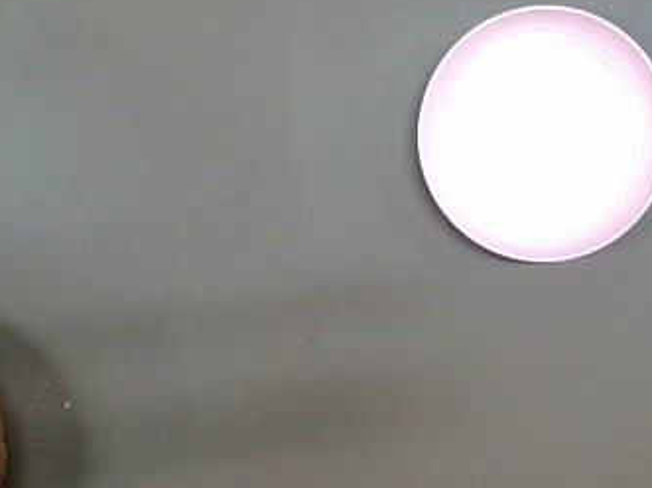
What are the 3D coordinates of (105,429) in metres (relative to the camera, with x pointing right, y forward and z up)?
(-0.184, 0.669, -0.158)

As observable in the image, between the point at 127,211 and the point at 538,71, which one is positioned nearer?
the point at 538,71

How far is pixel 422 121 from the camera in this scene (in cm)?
59.0

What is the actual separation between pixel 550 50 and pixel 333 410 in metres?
0.341

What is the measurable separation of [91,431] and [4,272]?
0.496 ft

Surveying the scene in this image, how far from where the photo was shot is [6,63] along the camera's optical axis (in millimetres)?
652

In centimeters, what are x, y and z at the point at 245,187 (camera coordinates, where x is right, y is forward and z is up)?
(-6.3, 63.4, 4.5)

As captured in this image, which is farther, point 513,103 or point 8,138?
point 8,138

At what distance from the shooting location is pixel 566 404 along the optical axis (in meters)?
0.613

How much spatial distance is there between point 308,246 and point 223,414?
0.522 ft

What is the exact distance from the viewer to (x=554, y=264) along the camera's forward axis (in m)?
0.604

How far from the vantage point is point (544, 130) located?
586 millimetres

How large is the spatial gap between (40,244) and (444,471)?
38.4cm

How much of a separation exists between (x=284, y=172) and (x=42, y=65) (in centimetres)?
21.2

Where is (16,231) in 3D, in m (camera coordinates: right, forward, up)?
(-0.251, 0.664, 0.010)

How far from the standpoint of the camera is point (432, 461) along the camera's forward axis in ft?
2.076

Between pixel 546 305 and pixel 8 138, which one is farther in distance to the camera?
pixel 8 138

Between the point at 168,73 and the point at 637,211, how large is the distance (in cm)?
38.7

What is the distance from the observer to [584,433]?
613mm

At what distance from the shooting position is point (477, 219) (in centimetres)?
59.4

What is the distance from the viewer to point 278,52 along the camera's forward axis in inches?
24.42
